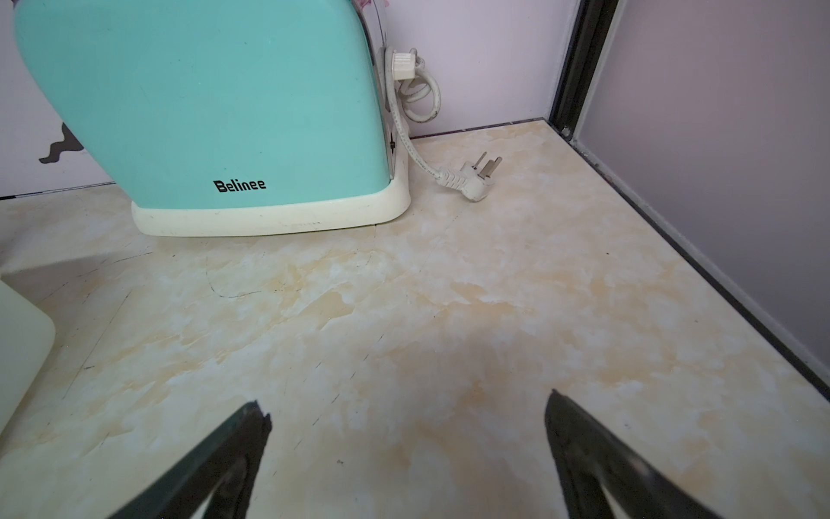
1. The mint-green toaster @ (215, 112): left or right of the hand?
left
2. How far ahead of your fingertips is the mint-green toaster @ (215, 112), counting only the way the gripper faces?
about 0.174 m
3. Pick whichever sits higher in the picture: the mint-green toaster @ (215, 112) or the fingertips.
the mint-green toaster @ (215, 112)
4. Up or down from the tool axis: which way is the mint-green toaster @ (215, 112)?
up
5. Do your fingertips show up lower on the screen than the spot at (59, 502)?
no
